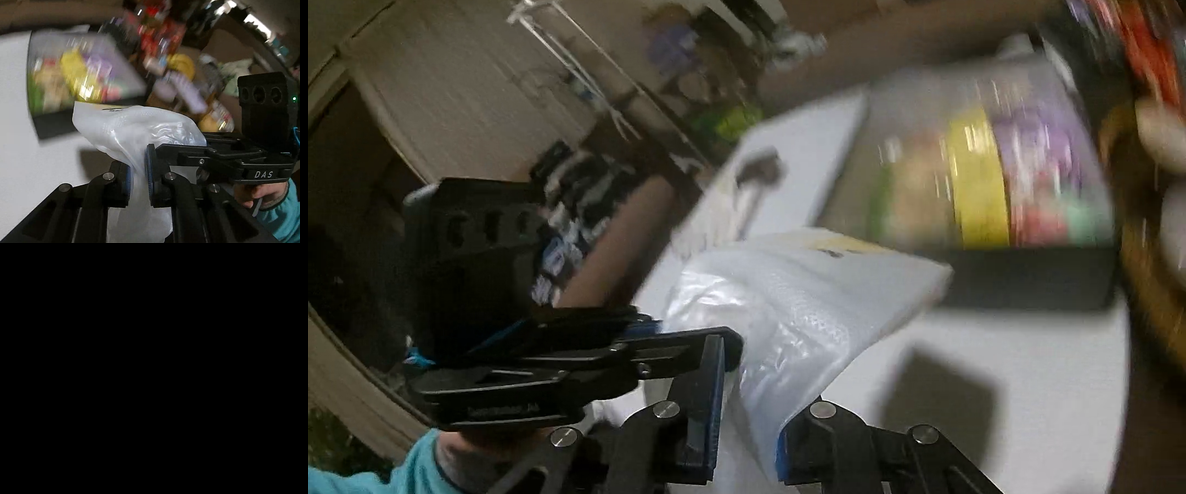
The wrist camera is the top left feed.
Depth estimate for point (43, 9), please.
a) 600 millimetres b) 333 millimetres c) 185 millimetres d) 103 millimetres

a

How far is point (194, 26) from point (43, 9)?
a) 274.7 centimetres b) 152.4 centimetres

a

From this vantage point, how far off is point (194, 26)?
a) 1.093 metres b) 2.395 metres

b

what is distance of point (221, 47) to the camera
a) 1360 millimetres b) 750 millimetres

a

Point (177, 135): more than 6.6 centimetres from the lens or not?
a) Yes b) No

a

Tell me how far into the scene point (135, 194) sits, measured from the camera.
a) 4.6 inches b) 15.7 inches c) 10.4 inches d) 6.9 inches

a

